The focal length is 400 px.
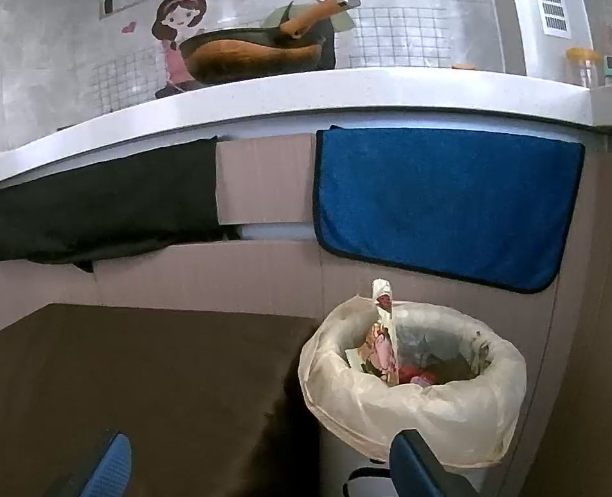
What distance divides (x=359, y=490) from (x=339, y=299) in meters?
0.284

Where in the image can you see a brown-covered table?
[134,381]

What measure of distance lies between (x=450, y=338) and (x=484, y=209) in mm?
179

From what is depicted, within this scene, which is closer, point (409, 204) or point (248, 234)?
point (409, 204)

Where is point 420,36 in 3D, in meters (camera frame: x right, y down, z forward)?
(0.321, -0.589, 0.943)

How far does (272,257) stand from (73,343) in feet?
1.113

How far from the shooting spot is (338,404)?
1.178 feet

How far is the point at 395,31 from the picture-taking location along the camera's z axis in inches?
37.55

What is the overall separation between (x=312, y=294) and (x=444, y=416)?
0.308m

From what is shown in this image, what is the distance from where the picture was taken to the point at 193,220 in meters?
0.588

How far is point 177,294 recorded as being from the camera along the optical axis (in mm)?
647

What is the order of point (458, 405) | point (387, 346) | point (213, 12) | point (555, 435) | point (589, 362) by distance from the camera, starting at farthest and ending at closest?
point (213, 12), point (555, 435), point (589, 362), point (387, 346), point (458, 405)

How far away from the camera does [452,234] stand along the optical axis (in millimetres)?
516

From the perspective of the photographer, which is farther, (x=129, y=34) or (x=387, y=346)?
(x=129, y=34)

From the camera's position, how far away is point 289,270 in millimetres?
591

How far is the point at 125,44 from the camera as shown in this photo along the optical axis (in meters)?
1.111

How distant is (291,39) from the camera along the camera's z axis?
0.672 metres

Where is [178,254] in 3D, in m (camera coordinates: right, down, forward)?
(-0.208, 0.006, 0.627)

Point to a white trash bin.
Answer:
(411,420)
